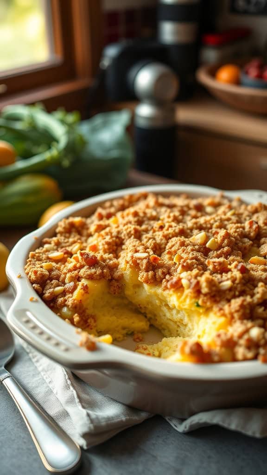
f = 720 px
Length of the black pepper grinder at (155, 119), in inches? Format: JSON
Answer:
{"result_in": 6.8}
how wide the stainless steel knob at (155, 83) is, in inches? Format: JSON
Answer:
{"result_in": 2.6}
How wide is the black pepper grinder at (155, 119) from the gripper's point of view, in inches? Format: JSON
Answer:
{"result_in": 2.5}
